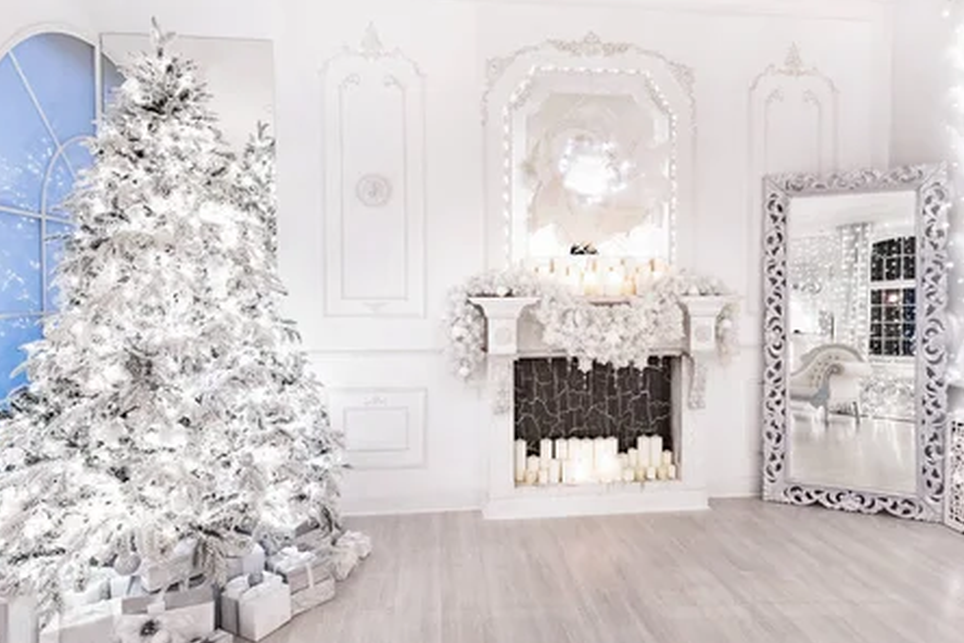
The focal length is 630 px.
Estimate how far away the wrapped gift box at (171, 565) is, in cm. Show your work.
Endpoints: (138, 573), (197, 544)
Actual span ≈ 28.4 cm
Span in the image = √((197 - 138)² + (573 - 544)²) = 66 px
Distance = focal length × actual span / span in the image = 630 × 28.4 / 66 = 271.1 cm
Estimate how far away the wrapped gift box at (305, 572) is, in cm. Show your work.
Endpoints: (274, 573), (324, 556)
Actual span ≈ 24.6 cm
Span in the image = √((324 - 274)² + (573 - 556)²) = 53 px
Distance = focal length × actual span / span in the image = 630 × 24.6 / 53 = 292.4 cm
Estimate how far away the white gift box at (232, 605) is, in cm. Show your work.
Endpoints: (245, 575), (224, 629)
Actual span ≈ 25.3 cm
Span in the image = √((245 - 224)² + (629 - 575)²) = 58 px
Distance = focal length × actual span / span in the image = 630 × 25.3 / 58 = 274.8 cm
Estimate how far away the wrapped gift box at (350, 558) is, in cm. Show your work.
Endpoints: (345, 530), (345, 580)
Actual span ≈ 26.2 cm
Span in the image = 580 - 530 = 50 px
Distance = focal length × actual span / span in the image = 630 × 26.2 / 50 = 330.1 cm
